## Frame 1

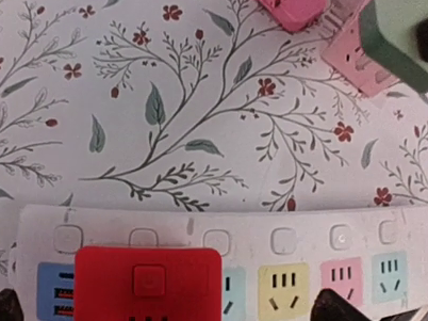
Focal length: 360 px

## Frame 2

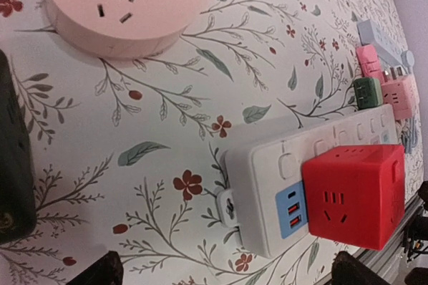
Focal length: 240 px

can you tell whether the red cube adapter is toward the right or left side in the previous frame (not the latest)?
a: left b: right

a

